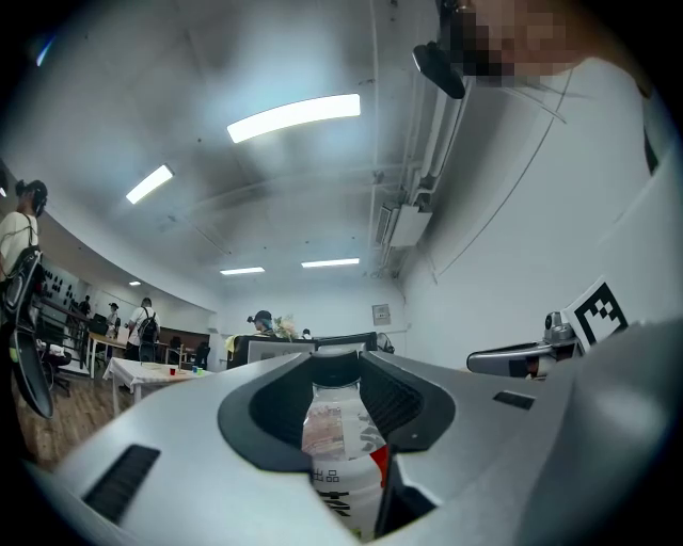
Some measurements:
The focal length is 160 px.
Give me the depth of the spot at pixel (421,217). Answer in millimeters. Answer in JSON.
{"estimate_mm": 2288}
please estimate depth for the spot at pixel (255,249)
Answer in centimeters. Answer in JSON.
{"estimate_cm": 382.8}
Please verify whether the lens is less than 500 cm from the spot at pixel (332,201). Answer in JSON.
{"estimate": true}
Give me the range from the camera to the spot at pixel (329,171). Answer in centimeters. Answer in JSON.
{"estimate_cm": 214.6}
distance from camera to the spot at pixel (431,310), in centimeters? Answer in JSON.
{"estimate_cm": 283.3}
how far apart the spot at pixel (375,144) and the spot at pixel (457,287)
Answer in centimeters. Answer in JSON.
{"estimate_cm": 217.3}
